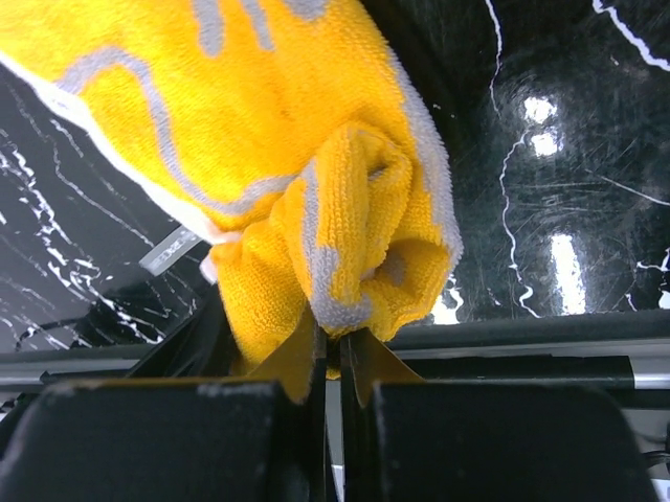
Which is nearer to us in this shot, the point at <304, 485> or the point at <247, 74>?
the point at <304, 485>
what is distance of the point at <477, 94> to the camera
approx. 4.9 in
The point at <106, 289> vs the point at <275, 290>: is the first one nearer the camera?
nope
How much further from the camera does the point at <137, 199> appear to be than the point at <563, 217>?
approx. 2.2 in
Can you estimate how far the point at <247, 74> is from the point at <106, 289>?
approx. 7.9 in
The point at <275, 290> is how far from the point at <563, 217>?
approx. 4.1 in
